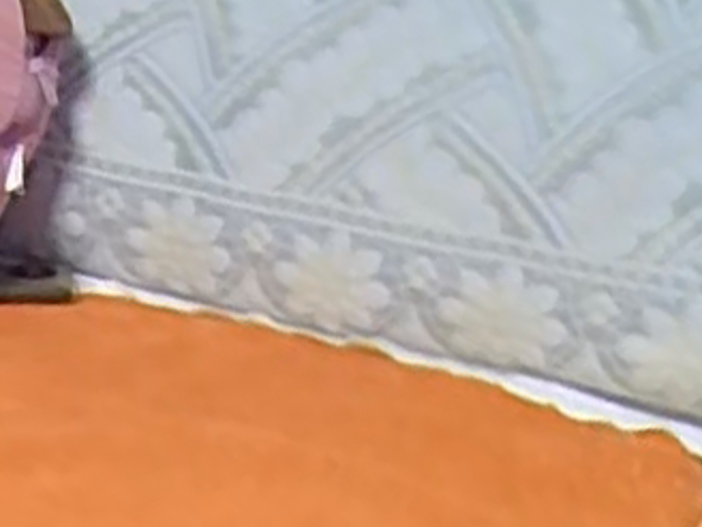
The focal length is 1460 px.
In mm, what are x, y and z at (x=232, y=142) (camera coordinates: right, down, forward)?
(-88, -89, 1074)

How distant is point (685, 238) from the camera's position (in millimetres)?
952

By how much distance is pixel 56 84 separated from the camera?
1.087m

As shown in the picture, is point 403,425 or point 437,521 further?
point 403,425

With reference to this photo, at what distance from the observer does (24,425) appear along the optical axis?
2.632 feet

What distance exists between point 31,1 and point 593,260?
1.546ft

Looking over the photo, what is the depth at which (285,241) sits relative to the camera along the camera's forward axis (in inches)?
40.58

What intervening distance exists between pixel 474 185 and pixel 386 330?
0.414 feet

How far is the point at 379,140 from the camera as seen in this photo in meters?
1.021

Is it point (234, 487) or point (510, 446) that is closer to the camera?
point (234, 487)

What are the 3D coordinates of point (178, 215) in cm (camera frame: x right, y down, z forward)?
(-12.6, -3.5, 105.7)

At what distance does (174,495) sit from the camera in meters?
0.752

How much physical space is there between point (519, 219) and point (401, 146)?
10.2cm

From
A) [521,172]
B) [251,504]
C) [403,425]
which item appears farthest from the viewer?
[521,172]

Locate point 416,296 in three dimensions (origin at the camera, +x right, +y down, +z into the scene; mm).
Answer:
(45, 23, 1020)

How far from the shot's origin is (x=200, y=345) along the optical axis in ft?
3.293

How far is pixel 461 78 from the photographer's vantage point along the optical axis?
1017 millimetres

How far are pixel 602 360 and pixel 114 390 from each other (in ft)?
1.070

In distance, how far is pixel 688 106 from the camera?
96.6cm

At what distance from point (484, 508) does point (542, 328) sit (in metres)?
0.218

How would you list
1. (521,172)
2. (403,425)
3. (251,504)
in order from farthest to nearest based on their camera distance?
(521,172)
(403,425)
(251,504)

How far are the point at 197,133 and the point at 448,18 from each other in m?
0.198

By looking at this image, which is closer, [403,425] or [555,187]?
[403,425]
